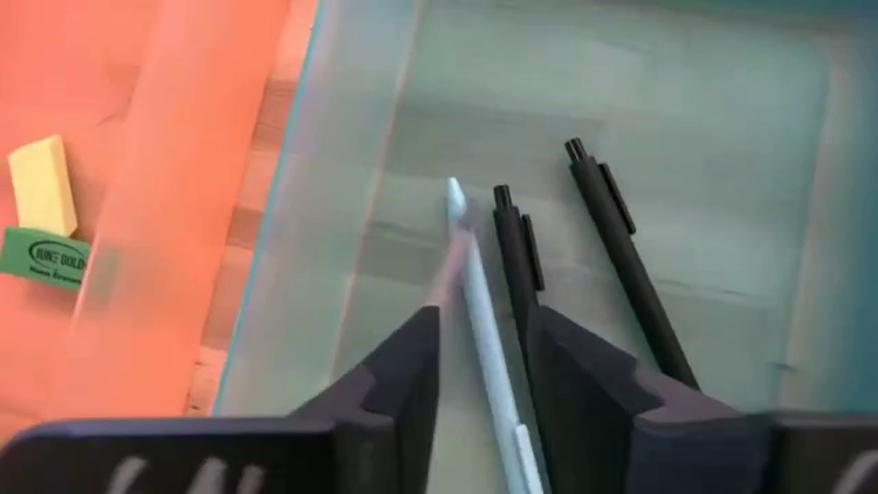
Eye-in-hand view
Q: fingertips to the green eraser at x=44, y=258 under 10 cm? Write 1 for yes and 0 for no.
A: 0
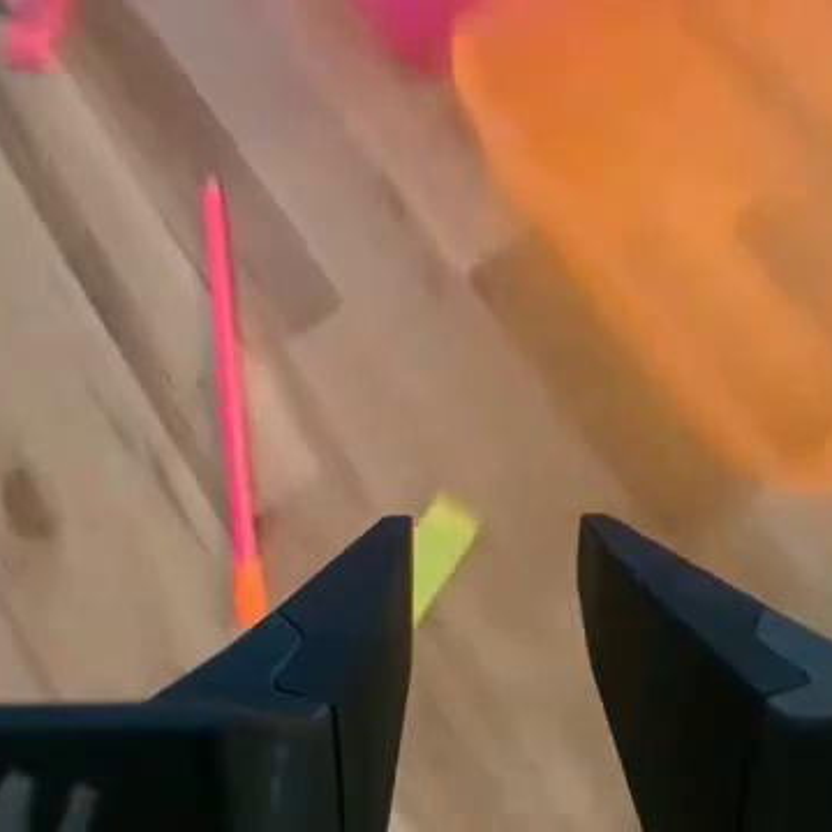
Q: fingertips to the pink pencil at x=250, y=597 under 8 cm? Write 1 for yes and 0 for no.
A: 0
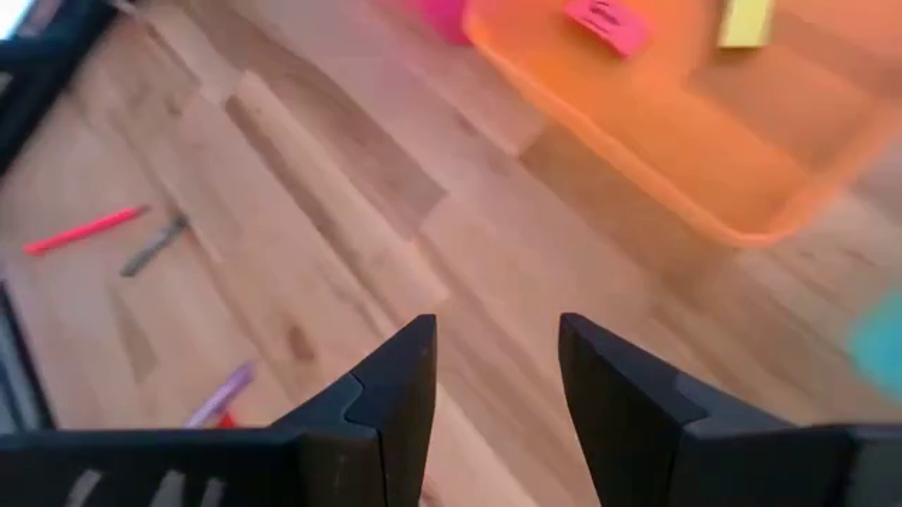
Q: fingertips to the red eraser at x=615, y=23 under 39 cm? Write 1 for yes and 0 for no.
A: 1
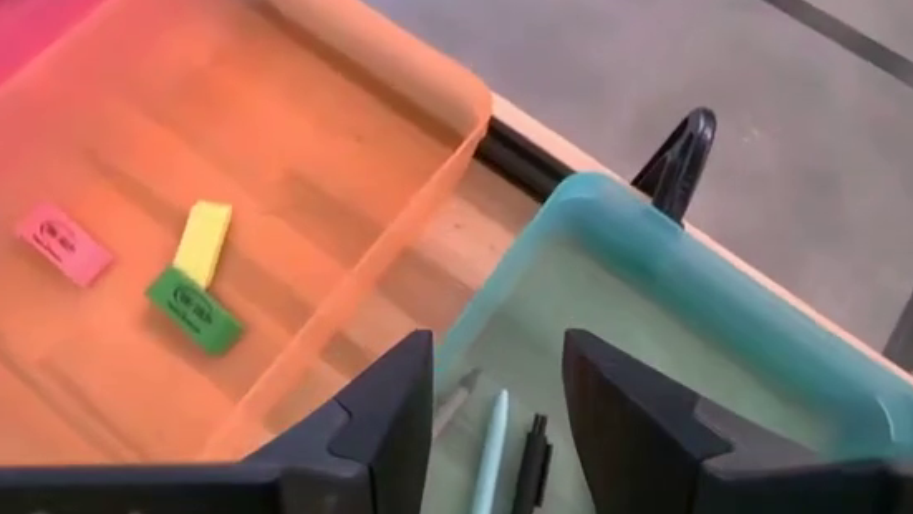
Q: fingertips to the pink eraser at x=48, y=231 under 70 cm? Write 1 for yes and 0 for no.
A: 1
